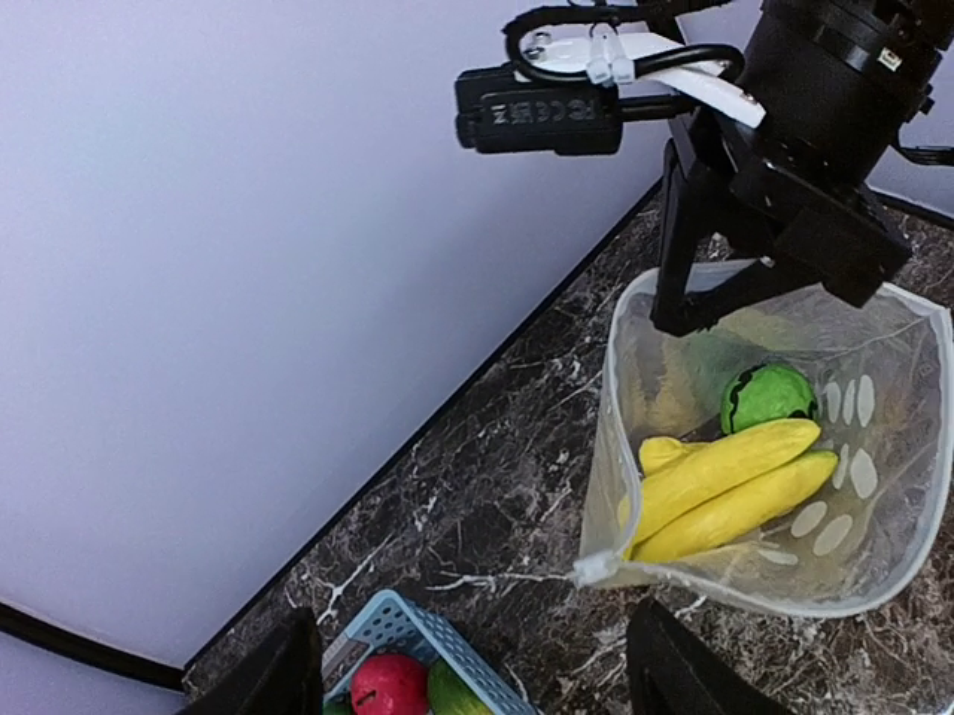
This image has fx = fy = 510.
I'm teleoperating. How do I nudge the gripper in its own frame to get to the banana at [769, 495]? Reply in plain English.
Using the gripper's own axes, the move from the fingertips to the banana at [769, 495] is 18.6 centimetres right, 10.0 centimetres down and 15.2 centimetres forward.
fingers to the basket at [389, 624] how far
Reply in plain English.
The gap is 38.5 centimetres.
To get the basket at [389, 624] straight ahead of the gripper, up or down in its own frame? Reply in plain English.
To aim directly at the basket at [389, 624], the end effector must shift, in its own frame, down.
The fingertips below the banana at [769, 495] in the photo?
Yes.
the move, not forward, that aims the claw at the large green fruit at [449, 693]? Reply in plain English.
Needs 1.5 centimetres left and 30.1 centimetres down to point at the large green fruit at [449, 693].
